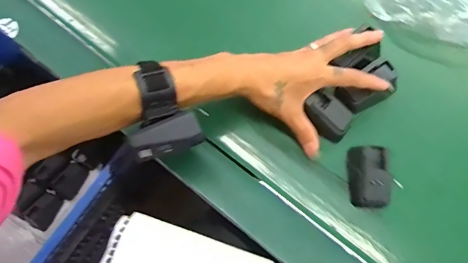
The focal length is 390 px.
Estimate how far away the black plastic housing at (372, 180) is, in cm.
41.9
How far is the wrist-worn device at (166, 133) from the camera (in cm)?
37.5
